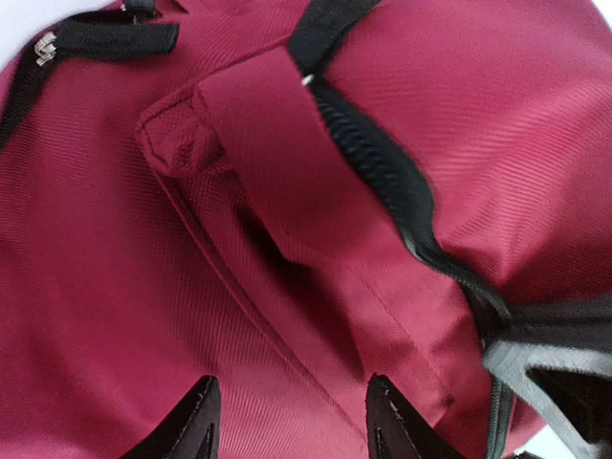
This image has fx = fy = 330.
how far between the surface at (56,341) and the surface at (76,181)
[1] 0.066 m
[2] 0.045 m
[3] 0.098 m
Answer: 1
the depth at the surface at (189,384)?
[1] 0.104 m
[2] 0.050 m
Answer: 1
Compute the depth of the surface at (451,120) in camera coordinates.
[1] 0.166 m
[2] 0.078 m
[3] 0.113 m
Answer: 2
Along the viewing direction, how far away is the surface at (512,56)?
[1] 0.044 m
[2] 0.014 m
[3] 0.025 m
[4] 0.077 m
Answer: 4
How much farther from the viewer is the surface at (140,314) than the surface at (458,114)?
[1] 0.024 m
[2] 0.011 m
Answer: 1
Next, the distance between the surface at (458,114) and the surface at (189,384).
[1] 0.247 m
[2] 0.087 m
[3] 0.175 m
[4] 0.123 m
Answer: 4
